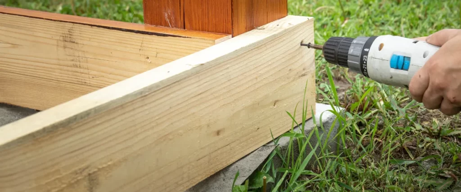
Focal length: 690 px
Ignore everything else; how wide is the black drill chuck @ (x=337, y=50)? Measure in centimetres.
about 4.0 cm

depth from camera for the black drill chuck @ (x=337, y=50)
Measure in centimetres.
about 98.3 cm

